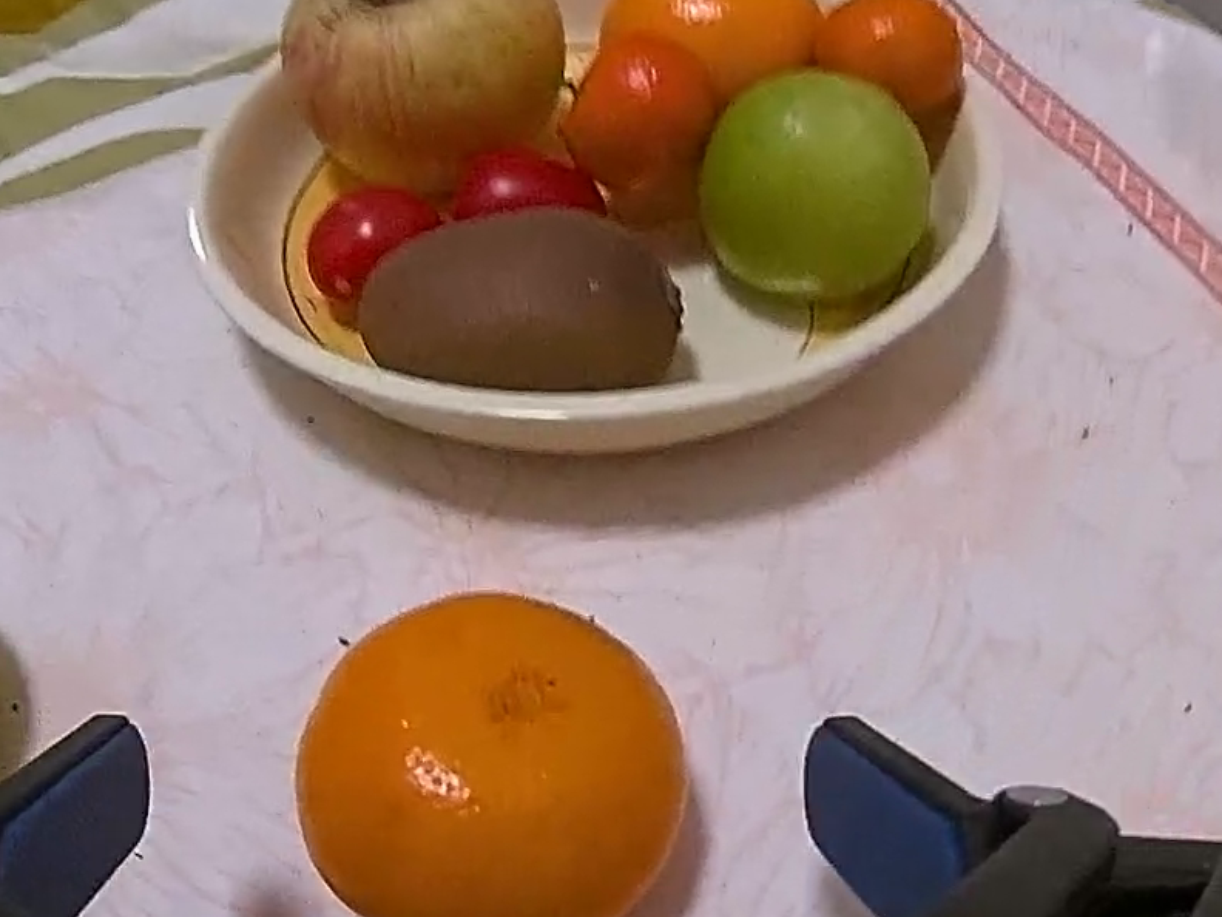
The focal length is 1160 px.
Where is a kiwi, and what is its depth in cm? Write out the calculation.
Pixel: (548, 300)
Opposite edges: (360, 299), (679, 299)
Span in the image = 679 − 360 = 319 px
Real span ≈ 6.6 cm
Depth = focal length × real span ÷ span in the image = 1160 × 6.6 ÷ 319 = 24.0 cm
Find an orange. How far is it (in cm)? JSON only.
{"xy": [489, 760], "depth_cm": 15.6}
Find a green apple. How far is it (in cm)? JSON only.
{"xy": [815, 175], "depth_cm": 23.0}
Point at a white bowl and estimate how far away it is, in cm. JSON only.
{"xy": [266, 139], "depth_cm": 30.2}
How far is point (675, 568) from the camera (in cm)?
22.3
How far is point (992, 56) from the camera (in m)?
0.33
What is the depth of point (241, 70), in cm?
73.2
